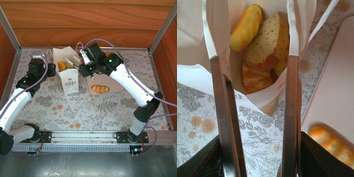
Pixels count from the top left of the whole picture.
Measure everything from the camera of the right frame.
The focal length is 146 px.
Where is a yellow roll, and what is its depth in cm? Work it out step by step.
Location: (246, 28)
Endpoints: (237, 22), (255, 35)
Apparent span = √((255 - 237)² + (35 - 22)²) = 22 px
Actual span ≈ 3.7 cm
Distance = focal length × actual span / apparent span = 146 × 3.7 / 22 = 24.6 cm
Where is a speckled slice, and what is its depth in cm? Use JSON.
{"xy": [268, 40], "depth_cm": 25.0}
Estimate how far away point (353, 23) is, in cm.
37.9
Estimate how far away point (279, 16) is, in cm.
24.9
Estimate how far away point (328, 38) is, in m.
0.39
